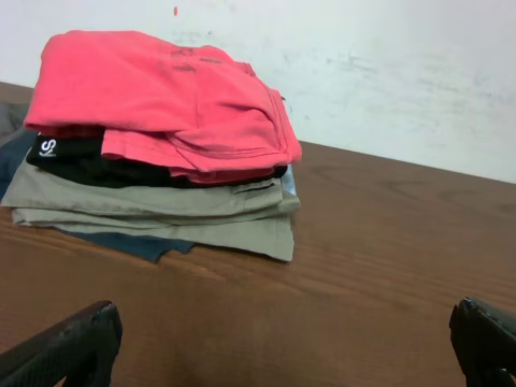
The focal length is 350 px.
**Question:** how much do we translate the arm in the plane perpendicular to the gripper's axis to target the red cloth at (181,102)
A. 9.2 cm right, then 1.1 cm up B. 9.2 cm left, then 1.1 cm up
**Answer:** B

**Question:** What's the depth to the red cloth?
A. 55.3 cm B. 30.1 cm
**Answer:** B

